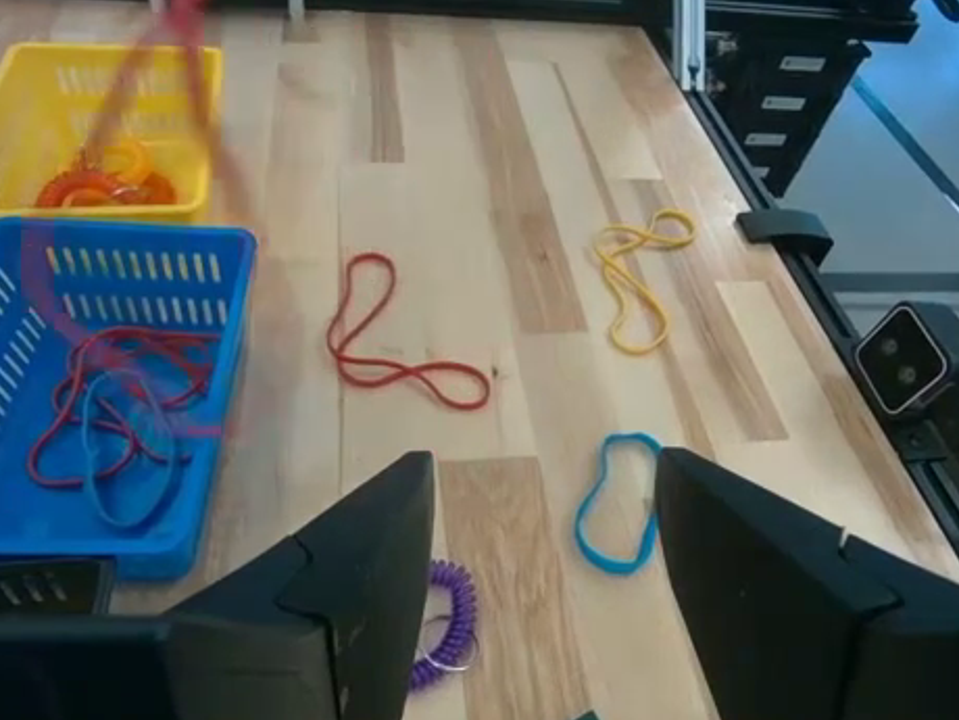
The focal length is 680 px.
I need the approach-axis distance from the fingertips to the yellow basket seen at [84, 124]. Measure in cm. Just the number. 33.2
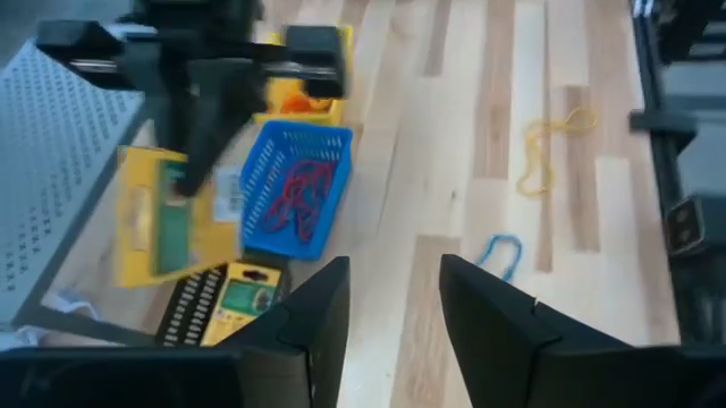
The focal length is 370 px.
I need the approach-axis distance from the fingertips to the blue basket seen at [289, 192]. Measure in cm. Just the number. 32.9
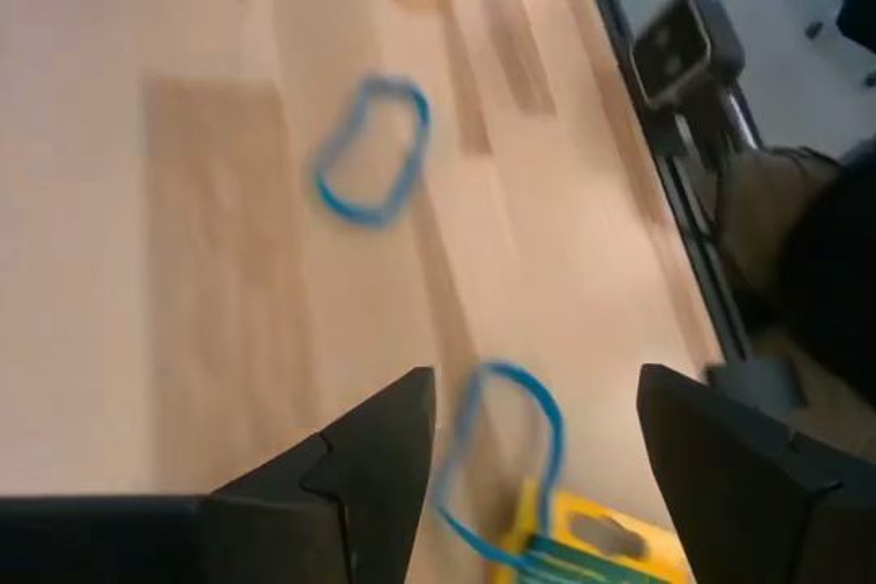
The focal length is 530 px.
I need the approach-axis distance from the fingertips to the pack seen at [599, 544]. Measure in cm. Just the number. 4.2
